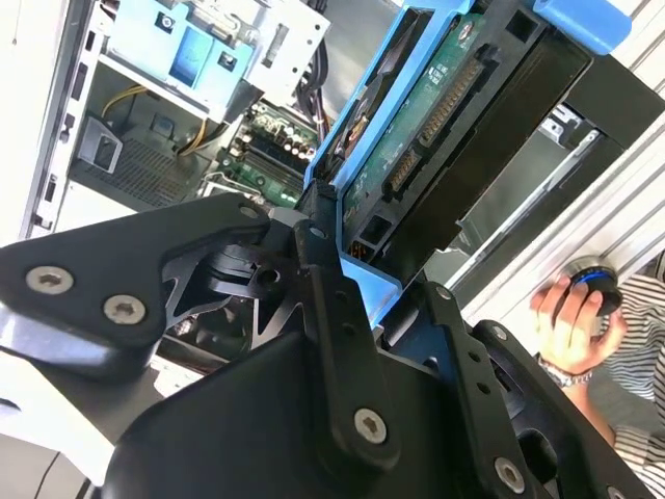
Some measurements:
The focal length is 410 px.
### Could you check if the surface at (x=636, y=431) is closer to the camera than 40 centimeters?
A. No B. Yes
A.

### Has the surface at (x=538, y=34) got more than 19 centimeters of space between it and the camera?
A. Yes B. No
B.

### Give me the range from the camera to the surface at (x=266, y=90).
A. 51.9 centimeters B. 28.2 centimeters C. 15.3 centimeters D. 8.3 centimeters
B.

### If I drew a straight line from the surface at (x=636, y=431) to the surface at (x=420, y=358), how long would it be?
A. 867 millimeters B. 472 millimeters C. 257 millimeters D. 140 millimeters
A.

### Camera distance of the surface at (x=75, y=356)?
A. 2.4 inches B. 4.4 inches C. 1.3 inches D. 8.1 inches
A.

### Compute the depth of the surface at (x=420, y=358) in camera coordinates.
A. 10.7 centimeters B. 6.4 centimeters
A.

